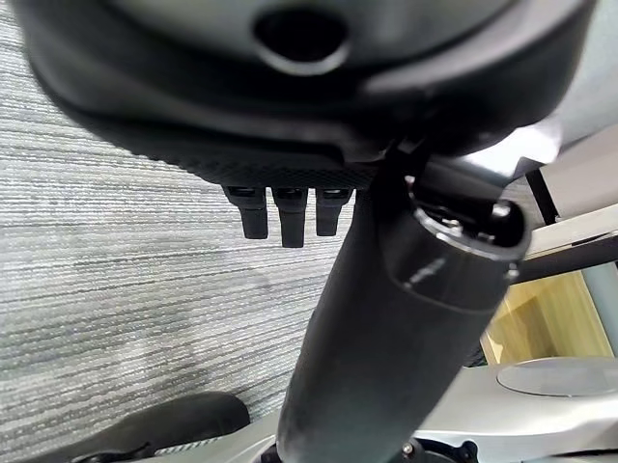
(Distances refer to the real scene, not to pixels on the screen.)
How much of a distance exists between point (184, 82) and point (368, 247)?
0.041 m

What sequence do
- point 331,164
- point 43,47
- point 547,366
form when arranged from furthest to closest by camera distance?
point 547,366
point 331,164
point 43,47

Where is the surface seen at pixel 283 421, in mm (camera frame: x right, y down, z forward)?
(-12, 54, 90)

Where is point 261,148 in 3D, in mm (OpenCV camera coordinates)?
(-12, -18, 55)

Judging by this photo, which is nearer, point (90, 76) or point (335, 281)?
point (90, 76)

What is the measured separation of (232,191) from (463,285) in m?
0.083

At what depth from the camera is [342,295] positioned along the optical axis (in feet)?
0.211

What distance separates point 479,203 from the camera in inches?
2.37

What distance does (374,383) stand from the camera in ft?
0.207

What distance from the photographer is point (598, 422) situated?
14.9cm

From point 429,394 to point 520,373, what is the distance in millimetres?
190

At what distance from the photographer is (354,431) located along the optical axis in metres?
0.072

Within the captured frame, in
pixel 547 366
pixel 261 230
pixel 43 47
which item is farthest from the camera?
pixel 547 366

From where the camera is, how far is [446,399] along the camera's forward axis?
0.188 m

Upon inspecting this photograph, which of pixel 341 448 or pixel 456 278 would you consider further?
pixel 341 448

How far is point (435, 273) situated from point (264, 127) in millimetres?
39

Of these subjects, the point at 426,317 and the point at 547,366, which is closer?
the point at 426,317

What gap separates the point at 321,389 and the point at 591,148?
1.172 metres

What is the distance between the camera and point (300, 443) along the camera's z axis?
82mm

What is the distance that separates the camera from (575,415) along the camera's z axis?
155 millimetres

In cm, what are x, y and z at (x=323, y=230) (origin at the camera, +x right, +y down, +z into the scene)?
(0.0, -0.7, 15.8)

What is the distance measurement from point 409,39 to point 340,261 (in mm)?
44

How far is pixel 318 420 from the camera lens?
74 mm
